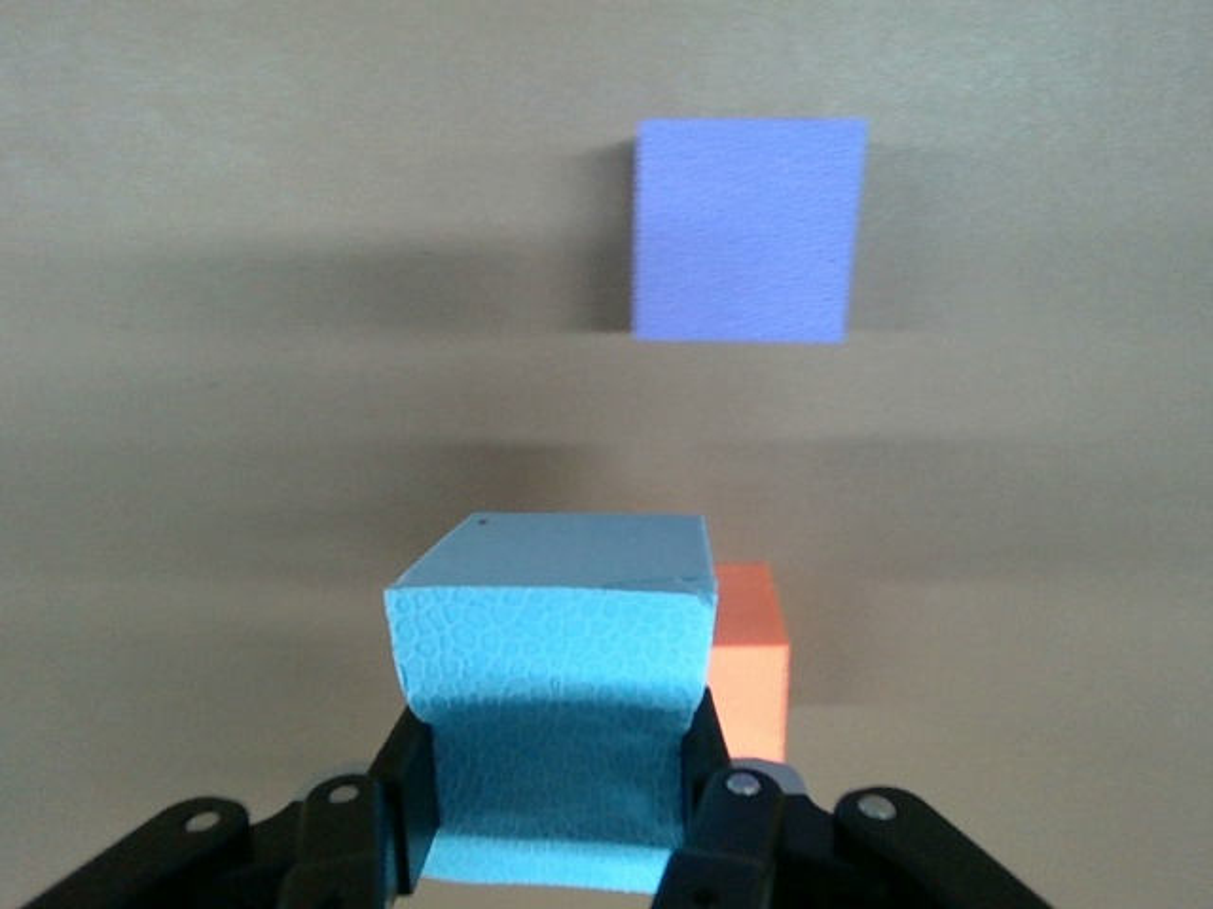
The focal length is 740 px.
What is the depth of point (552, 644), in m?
0.131
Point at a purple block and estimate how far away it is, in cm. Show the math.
Pixel: (747, 203)
Endpoints: (749, 120), (749, 341)
Size in pixels = 341 - 120 = 221 px
Real size: about 5.8 cm
Depth = focal length * real size / size in pixels = 740 * 5.8 / 221 = 19.4 cm
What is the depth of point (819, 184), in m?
0.194
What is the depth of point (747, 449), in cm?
28.6
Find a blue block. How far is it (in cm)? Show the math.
Pixel: (554, 633)
Endpoints: (408, 698), (696, 704)
Size in pixels = sqrt((696 - 408)^2 + (704 - 698)^2) = 288 px
Real size: about 5.4 cm
Depth = focal length * real size / size in pixels = 740 * 5.4 / 288 = 13.9 cm
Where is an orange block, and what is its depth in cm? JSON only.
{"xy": [751, 652], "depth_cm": 25.1}
